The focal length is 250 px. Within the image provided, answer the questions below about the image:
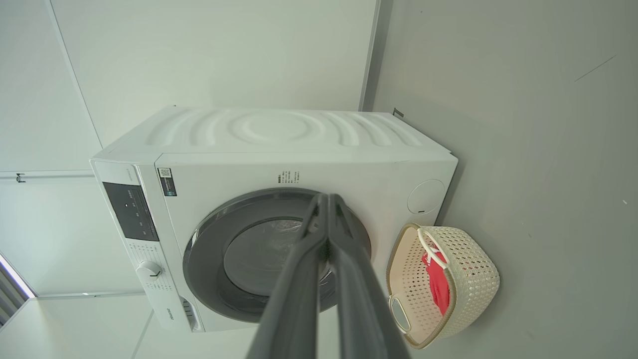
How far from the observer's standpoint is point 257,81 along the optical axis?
943 millimetres

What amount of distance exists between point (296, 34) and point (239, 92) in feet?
0.989

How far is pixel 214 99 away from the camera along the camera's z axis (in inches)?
37.59

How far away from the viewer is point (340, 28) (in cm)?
89.0

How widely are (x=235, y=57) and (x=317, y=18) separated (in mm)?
328

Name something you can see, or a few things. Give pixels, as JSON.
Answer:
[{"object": "door", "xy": [274, 259]}, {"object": "basket", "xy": [468, 283]}]

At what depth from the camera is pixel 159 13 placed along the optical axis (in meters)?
0.781

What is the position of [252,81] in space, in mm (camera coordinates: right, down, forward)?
(-259, -462, 941)

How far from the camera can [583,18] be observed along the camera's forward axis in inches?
11.35

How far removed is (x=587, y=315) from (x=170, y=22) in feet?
4.088

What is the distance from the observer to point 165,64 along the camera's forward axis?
861 mm

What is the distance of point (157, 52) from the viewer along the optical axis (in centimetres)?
83.7

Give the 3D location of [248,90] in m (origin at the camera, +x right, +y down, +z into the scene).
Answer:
(-0.279, -0.432, 0.956)

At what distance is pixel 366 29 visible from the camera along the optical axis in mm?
906

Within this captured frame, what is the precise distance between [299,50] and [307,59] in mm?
40
